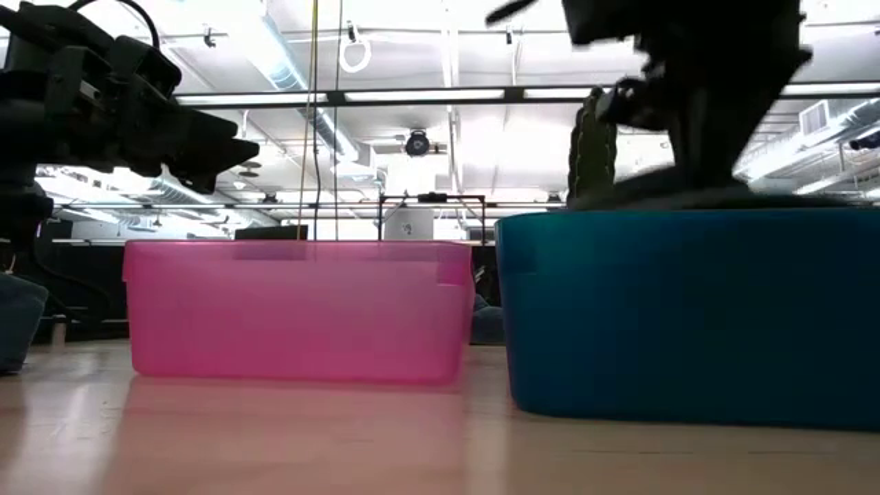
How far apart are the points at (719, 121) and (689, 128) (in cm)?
1.4
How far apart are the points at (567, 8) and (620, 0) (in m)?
0.033
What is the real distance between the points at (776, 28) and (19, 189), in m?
0.577
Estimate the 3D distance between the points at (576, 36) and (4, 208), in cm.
49.5
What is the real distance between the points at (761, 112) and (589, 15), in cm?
10.0
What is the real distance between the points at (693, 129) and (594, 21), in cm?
7.9
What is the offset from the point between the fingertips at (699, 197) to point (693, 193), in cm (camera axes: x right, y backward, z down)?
-0.5, 0.3, -0.2
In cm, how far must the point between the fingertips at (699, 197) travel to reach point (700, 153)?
2.3
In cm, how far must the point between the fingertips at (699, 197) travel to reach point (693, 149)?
2.5
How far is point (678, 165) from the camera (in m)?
0.246
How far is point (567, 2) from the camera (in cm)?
25.1
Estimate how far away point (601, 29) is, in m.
0.254
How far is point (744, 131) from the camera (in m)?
0.229
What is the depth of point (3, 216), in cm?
40.4
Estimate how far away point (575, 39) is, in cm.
25.3
